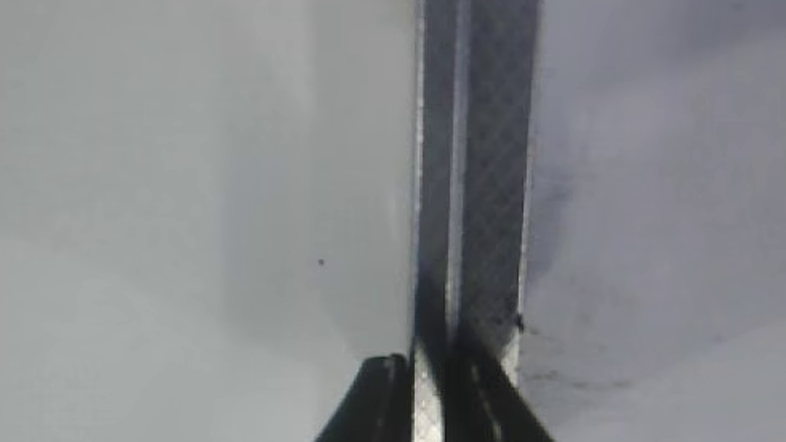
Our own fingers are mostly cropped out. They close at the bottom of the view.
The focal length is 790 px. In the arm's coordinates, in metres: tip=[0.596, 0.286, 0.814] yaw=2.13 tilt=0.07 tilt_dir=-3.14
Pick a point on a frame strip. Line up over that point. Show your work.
Frame strip: pixel (428, 369)
Where the gripper would land: (434, 401)
Error right in the picture ≈ 0.000 m
Error up in the picture ≈ 0.005 m
Picture right, in the arm's axes = (cos(yaw), sin(yaw)) = (cos(2.13), sin(2.13)) = (-0.531, 0.848)
Picture up, in the arm's axes = (-sin(yaw), cos(yaw)) = (-0.848, -0.531)
Move = error right × picture right + error up × picture up = 0.000 × (-0.531, 0.848) + 0.005 × (-0.848, -0.531) = (-0.004, -0.003) m
Target = tip + move = (0.596, 0.286) + (-0.004, -0.003) = (0.592, 0.283) m
Length of the move = √((-0.004)² + (-0.003)²) = 0.005 m
Lined up before moving (within 0.02 m)? 0.005 < 0.02, so yes
